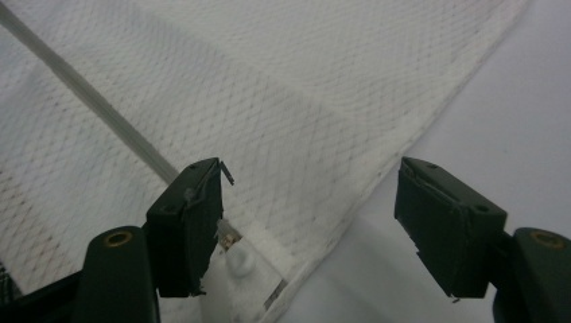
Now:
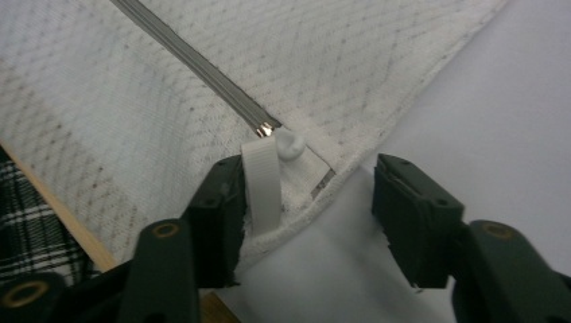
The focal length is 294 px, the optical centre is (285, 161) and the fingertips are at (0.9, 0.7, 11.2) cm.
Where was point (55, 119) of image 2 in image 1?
[48, 232]
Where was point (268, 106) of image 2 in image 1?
[231, 220]
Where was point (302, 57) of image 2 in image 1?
[261, 176]
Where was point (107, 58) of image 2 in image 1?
[98, 174]
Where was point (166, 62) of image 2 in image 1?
[147, 178]
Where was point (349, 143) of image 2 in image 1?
[300, 253]
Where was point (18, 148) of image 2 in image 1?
[2, 253]
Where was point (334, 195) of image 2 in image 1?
[287, 304]
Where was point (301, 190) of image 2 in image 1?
[255, 301]
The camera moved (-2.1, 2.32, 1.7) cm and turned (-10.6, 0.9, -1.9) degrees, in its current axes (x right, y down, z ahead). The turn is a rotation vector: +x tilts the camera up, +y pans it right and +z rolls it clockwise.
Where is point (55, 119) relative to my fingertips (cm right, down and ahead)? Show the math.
In image 1: (48, 232)
Lens distortion: small
With the camera's turn undone = (48, 232) rotated by (10.6, -0.9, 1.9) degrees = (45, 169)
Disparity in y = 169 - 119 = 50 px
Pixels from centre = 169 - 161 = 8 px
Depth = (focal length * move down - pixels from centre * move ahead) / disparity = (294 * 2.32 - 8 * 1.7) / 50 = (682.08 - 13.6) / 50 = 668.48 / 50 = 13.4 cm
Right of the camera = (x - centre x) * depth / focal length = (55 - 285) * 13.4 / 294 = -10.5 cm
Down from the camera = (y - centre y) * depth / focal length = (119 - 161) * 13.4 / 294 = -1.9 cm
From the fingertips = (right, down, depth) - fingertips = (-10.5, -1.9, 13.4) - (0.9, 0.7, 11.2) = (-11.4, -2.6, 2.2) cm
Would closing now pinch that exact spot? no
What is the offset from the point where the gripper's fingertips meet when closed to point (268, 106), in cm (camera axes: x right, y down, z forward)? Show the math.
In image 1: (231, 220)
Lens distortion: small
With the camera's turn undone = (231, 220) rotated by (10.6, -0.9, 1.9) degrees = (226, 163)
Disparity in y = 163 - 106 = 57 px
Pixels from centre = 163 - 161 = 2 px
Depth = (focal length * move down - pixels from centre * move ahead) / disparity = (294 * 2.32 - 2 * 1.7) / 57 = (682.08 - 3.4) / 57 = 678.68 / 57 = 11.9 cm
Right of the camera = (x - centre x) * depth / focal length = (268 - 285) * 11.9 / 294 = -0.7 cm
Down from the camera = (y - centre y) * depth / focal length = (106 - 161) * 11.9 / 294 = -2.2 cm
From the fingertips = (right, down, depth) - fingertips = (-0.7, -2.2, 11.9) - (0.9, 0.7, 11.2) = (-1.6, -2.9, 0.7) cm
Would closing now pinch that exact spot? no
